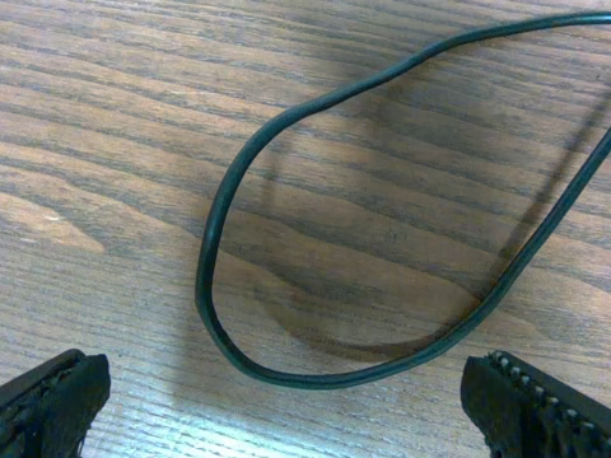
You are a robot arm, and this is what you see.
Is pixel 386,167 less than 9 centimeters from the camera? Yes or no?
No.
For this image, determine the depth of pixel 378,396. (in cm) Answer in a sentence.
The range from the camera to pixel 378,396 is 14 centimeters.
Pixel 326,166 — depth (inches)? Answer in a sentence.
The z-distance from the camera to pixel 326,166 is 6 inches.
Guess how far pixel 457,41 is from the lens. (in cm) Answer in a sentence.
Pixel 457,41 appears at a camera distance of 17 centimeters.
